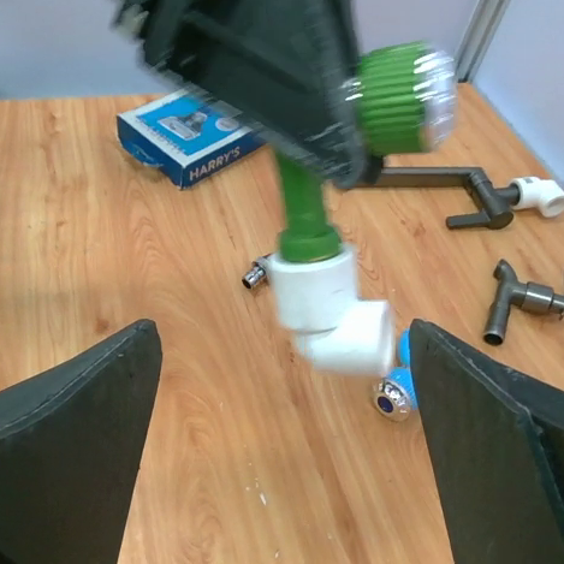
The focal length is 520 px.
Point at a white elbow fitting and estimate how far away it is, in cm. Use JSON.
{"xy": [338, 324], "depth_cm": 21.3}
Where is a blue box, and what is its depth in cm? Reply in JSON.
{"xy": [183, 140], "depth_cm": 57.2}
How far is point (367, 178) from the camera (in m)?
0.192
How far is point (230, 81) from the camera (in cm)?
18.7
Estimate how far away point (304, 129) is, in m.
0.181
